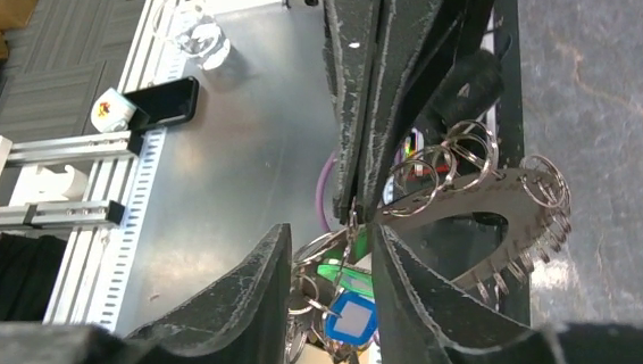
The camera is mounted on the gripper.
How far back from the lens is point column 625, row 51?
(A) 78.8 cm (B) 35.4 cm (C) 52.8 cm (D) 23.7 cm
C
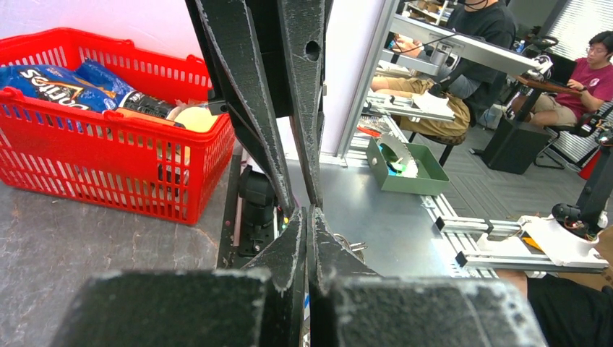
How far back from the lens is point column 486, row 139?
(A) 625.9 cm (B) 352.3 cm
B
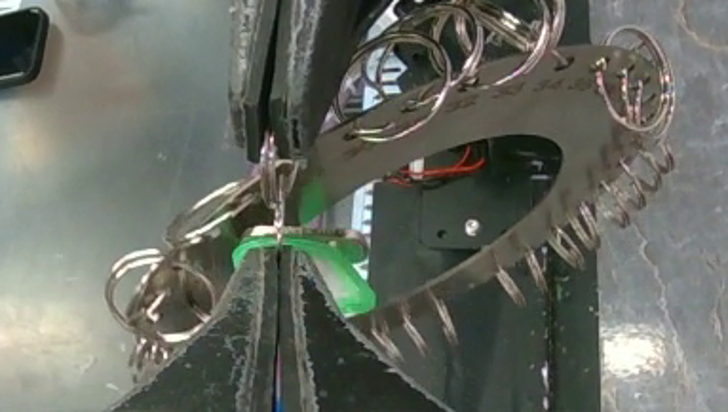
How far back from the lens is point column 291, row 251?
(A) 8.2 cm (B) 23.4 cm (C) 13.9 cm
C
